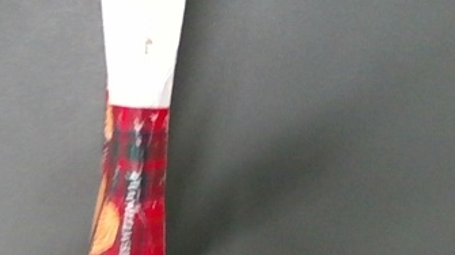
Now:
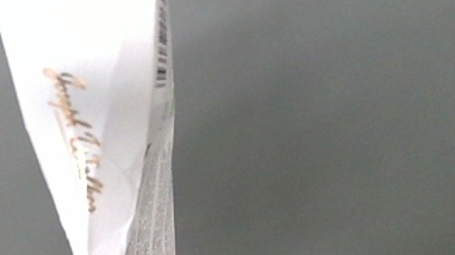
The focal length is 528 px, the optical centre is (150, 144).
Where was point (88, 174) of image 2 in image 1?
moved
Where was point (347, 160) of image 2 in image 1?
out of view
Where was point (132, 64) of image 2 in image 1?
moved
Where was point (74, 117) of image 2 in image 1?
moved
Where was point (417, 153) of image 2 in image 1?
out of view
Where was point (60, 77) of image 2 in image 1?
moved
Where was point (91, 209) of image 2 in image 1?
moved
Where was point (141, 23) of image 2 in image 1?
moved
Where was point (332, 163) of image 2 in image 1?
out of view
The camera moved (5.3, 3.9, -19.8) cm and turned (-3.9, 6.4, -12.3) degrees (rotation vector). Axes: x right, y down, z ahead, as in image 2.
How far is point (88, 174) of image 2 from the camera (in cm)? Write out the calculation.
Same point in image 1: it moved, so can't triangulate
Depth ≈ 12.5 cm
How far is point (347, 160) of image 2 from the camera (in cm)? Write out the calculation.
Same point in image 1: out of view, so can't triangulate
Depth ≈ 55.6 cm
